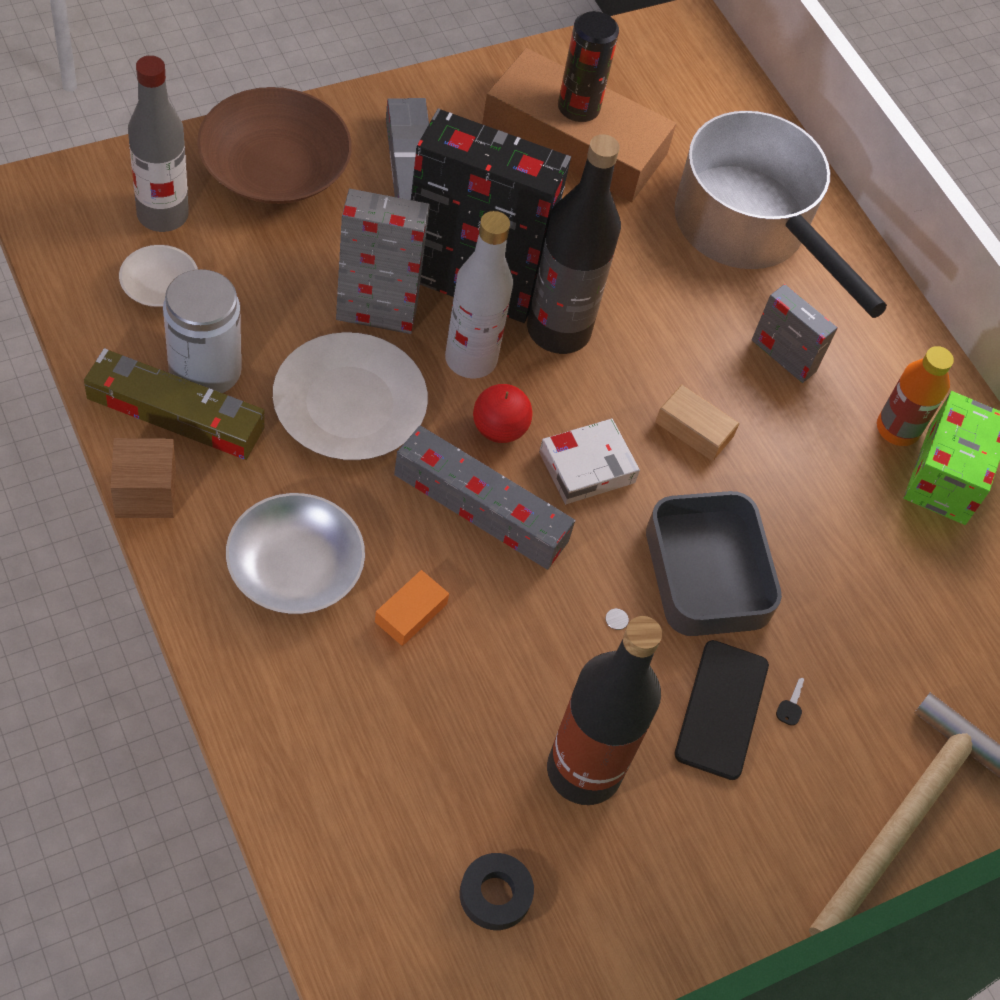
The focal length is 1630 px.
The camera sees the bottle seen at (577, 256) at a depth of 1.72 meters.
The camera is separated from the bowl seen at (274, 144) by 1.98 meters.
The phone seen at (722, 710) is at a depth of 1.65 meters.
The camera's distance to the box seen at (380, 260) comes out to 1.76 meters.
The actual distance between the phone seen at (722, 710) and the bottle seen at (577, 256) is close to 0.50 meters.
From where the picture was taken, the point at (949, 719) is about 1.66 meters away.
